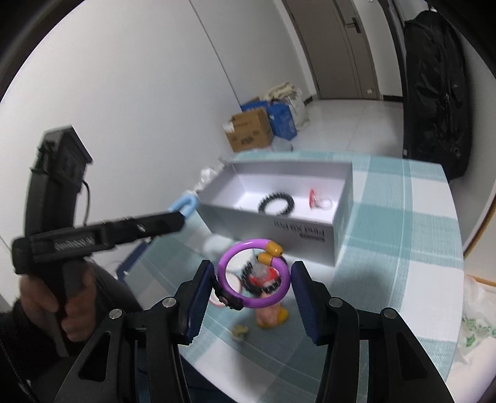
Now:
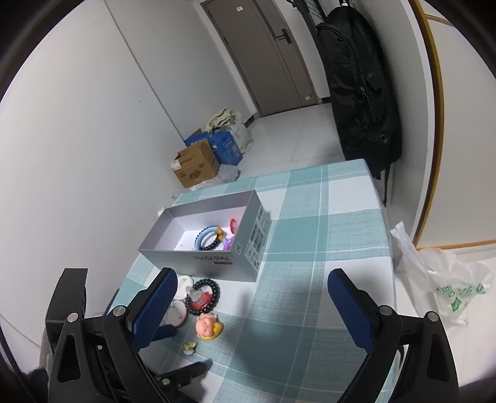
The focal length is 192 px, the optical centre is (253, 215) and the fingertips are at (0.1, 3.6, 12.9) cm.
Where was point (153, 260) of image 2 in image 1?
[207, 217]
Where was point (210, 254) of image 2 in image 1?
[301, 223]
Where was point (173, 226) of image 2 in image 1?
[235, 184]
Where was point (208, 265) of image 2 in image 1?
[283, 235]
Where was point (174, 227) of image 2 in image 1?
[235, 184]
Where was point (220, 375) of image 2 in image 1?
[272, 373]
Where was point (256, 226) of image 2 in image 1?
[348, 203]
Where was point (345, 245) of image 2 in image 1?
[427, 248]
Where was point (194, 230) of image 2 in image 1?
[258, 192]
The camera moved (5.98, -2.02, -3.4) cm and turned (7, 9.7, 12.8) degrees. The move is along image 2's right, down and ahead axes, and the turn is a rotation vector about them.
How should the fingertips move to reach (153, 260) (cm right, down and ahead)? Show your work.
Same point in image 1: (207, 217)
Lens distortion: too large to triangulate
Estimated depth: about 26.3 cm
Right of the camera: about -15.5 cm
Down from the camera: about 7.0 cm
Offset = (right, down, depth) - fingertips = (-15.5, 7.0, 26.3) - (0.1, 3.6, 12.9) = (-15.6, 3.4, 13.4) cm
Is that point where the fingertips would close? no
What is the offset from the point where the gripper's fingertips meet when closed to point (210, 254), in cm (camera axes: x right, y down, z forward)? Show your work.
Same point in image 1: (301, 223)
Lens distortion: small
With the camera's turn undone = (301, 223) rotated by (-7, -9.7, -12.8) degrees = (271, 239)
Parallax in x = 271 - 210 = 61 px
Pixels from centre = 271 - 253 = 18 px
Depth = (focal length * move right - pixels from centre * move ahead) / parallax = (192 * 5.98 - 18 * (-3.4)) / 61 = (1148.16 - (-61.2)) / 61 = 1209.36 / 61 = 19.8 cm
Right of the camera: about -4.6 cm
Down from the camera: about 4.1 cm
Offset = (right, down, depth) - fingertips = (-4.6, 4.1, 19.8) - (0.1, 3.6, 12.9) = (-4.7, 0.5, 6.9) cm
Is that point where the fingertips would close? no
